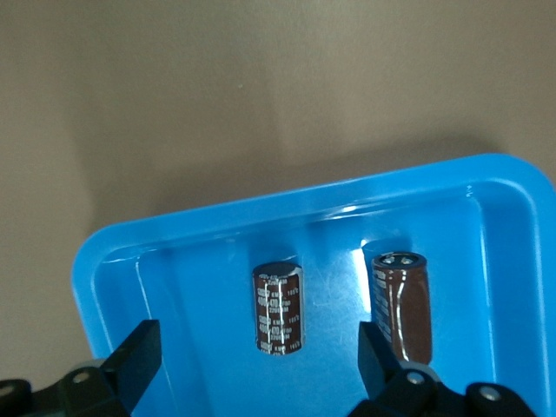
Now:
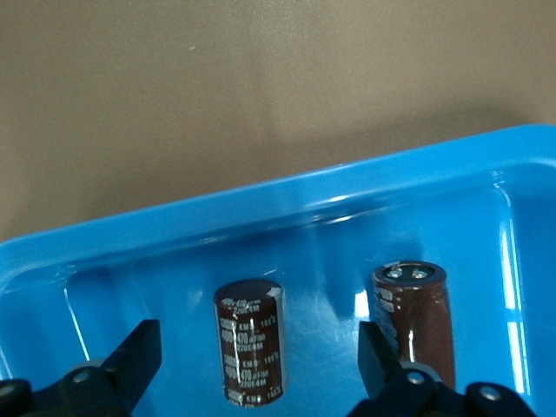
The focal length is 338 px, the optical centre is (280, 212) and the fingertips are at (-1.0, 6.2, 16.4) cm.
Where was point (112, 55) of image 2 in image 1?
[181, 89]
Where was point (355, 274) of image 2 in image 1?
[359, 260]
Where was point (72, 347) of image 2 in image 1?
[141, 307]
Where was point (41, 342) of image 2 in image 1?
[121, 302]
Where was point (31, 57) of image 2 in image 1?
[121, 91]
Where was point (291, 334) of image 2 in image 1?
[307, 305]
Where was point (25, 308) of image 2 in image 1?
[111, 276]
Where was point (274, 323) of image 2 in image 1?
[297, 293]
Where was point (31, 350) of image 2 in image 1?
[115, 307]
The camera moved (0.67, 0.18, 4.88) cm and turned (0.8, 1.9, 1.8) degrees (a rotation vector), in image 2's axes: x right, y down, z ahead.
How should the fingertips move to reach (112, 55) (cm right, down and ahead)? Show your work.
Match in image 1: (181, 89)
Lens distortion: small
With the camera's turn undone = (181, 89) rotated by (-0.8, -1.9, -1.8) degrees = (165, 96)
Shift in x = 165 - 112 = 53 px
Pixels from centre = 165 - 280 = -115 px
Depth = (focal length * move right - pixels from centre * move ahead) / shift = (338 * 0.67 - (-115) * 4.88) / 53 = (226.46 - (-561.2)) / 53 = 787.66 / 53 = 14.9 cm
Right of the camera ≈ -7.6 cm
Down from the camera ≈ -7.0 cm
Offset = (right, down, depth) - fingertips = (-7.6, -7.0, 14.9) - (-1.0, 6.2, 16.4) = (-6.6, -13.2, -1.5) cm
Would the fingertips close on that exact spot? no
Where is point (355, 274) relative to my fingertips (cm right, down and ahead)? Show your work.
Match in image 1: (359, 260)
Lens distortion: small
With the camera's turn undone = (359, 260) rotated by (-0.8, -1.9, -1.8) degrees = (349, 262)
Shift in y = 262 - 274 = -12 px
Pixels from centre = 262 - 212 = 50 px
Depth = (focal length * move down - pixels from centre * move ahead) / shift = (338 * 0.18 - 50 * 4.88) / (-12) = (60.84 - 244) / (-12) = -183.16 / (-12) = 15.3 cm
Right of the camera = (x - centre x) * depth / focal length = (355 - 280) * 15.3 / 338 = 3.4 cm
Down from the camera = (y - centre y) * depth / focal length = (274 - 212) * 15.3 / 338 = 2.8 cm
Offset = (right, down, depth) - fingertips = (3.4, 2.8, 15.3) - (-1.0, 6.2, 16.4) = (4.4, -3.4, -1.1) cm
Would the fingertips close on that exact spot? no
